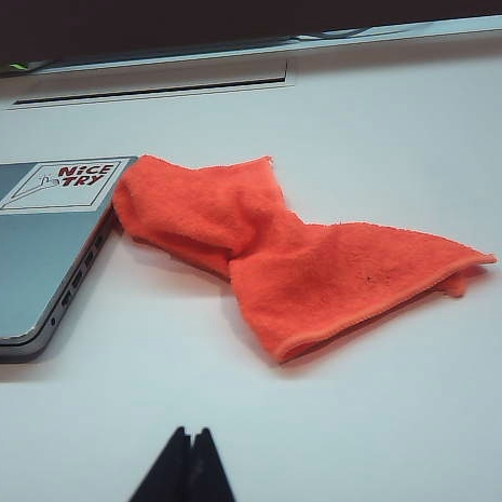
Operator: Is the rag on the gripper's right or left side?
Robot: Right
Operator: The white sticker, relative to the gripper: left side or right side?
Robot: Left
